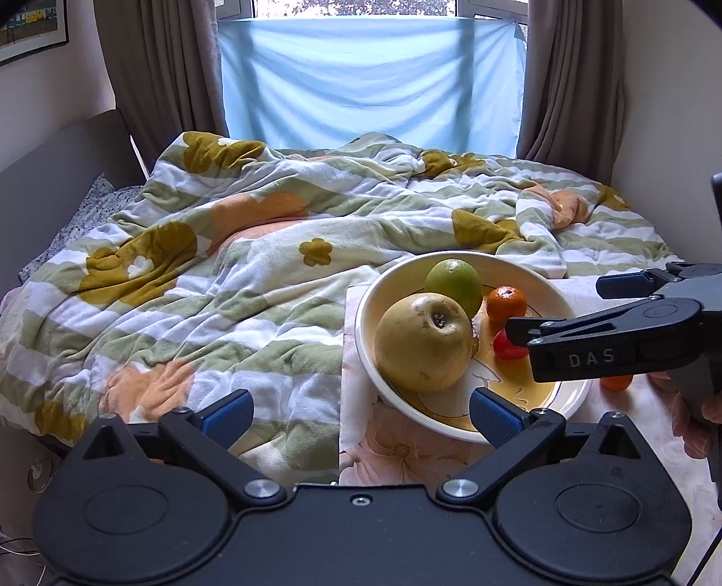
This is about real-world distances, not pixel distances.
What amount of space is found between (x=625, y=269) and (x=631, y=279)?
1.938ft

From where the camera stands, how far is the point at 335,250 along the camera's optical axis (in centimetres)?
64.6

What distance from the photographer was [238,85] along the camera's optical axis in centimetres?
110.7

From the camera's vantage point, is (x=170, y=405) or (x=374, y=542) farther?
(x=170, y=405)

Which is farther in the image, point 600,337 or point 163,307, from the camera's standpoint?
point 163,307

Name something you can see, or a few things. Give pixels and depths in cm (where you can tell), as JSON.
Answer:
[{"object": "yellow apple", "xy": [422, 343], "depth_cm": 20.6}, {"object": "blue-covered window", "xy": [370, 81]}, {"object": "bowl", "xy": [370, 361], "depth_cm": 22.6}, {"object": "crumpled flowered quilt", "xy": [226, 271], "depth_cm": 64.2}, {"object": "pale floral sheet", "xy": [393, 455], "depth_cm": 21.0}]

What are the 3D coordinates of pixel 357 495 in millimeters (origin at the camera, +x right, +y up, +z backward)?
(-1, -37, -62)

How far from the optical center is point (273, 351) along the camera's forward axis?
49.1 cm

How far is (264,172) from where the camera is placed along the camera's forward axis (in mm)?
760

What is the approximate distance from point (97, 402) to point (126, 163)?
107.2 centimetres

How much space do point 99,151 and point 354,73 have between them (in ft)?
3.44

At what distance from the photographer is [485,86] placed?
3.677 feet

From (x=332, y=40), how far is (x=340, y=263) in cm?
105.4

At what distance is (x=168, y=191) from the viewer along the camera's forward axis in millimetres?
766

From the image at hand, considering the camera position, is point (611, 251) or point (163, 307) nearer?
point (163, 307)

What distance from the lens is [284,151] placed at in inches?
45.29

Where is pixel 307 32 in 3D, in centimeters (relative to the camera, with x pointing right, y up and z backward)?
(-21.3, 111.9, -96.6)

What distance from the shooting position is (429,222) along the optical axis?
68.5cm
